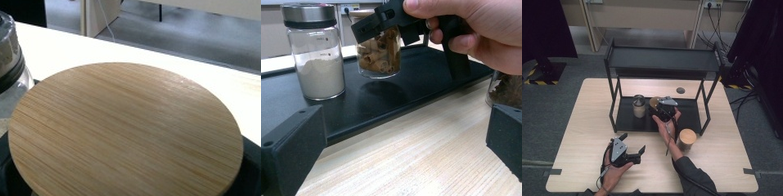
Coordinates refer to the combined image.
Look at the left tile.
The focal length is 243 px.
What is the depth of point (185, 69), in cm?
30.9
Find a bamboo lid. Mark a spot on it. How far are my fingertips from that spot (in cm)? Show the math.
Where the fingertips would meet: pixel (115, 138), depth: about 11.2 cm
Bamboo lid: pixel (126, 145), depth: about 5.9 cm
Ahead = object depth - fingertip depth = 5.9 - 11.2 = -5.3 cm
Right of the fingertips: about -0.1 cm
Down from the fingertips: about -0.2 cm
Straight-line distance = sqrt(ahead^2 + right^2 + down^2) = sqrt((-5.3)^2 + (-0.1)^2 + (-0.2)^2) = 5.3 cm
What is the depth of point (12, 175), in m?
0.07
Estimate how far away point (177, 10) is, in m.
2.20
